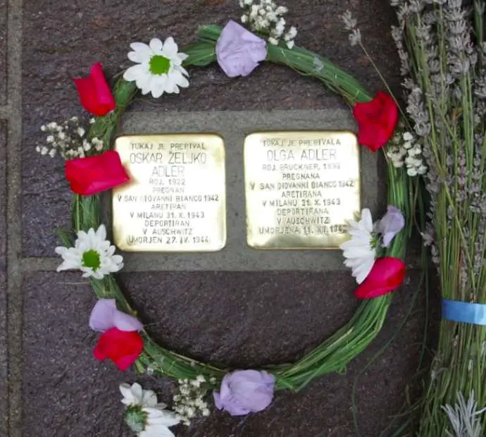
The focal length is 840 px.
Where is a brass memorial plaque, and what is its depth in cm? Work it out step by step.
Position in the image: (301, 189)
Edges: (268, 248), (330, 132)
Span in pixels = sqrt((330 - 268)^2 + (248 - 132)^2) = 132 px
True span: about 11.2 cm
Depth = focal length * true span / span in pixels = 840 * 11.2 / 132 = 71.3 cm
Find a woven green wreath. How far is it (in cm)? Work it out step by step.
Position in the image: (337, 341)
Edges: (213, 25), (283, 386)
Span in pixels = sqrt((283 - 213)^2 + (386 - 25)^2) = 368 px
True span: about 31.1 cm
Depth = focal length * true span / span in pixels = 840 * 31.1 / 368 = 71.0 cm
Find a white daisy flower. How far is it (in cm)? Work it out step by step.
Position in the image: (360, 247)
Edges: (358, 282), (363, 209)
Span in pixels = sqrt((363 - 358)^2 + (282 - 209)^2) = 73 px
True span: about 6.1 cm
Depth = focal length * true span / span in pixels = 840 * 6.1 / 73 = 70.2 cm
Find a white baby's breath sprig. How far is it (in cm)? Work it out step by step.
Position in the image: (67, 139)
Edges: (37, 144), (102, 141)
Span in pixels = sqrt((102 - 37)^2 + (144 - 141)^2) = 65 px
True span: about 5.6 cm
Depth = focal length * true span / span in pixels = 840 * 5.6 / 65 = 72.4 cm
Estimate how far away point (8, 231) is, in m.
0.751
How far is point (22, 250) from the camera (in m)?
0.749
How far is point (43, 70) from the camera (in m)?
0.744
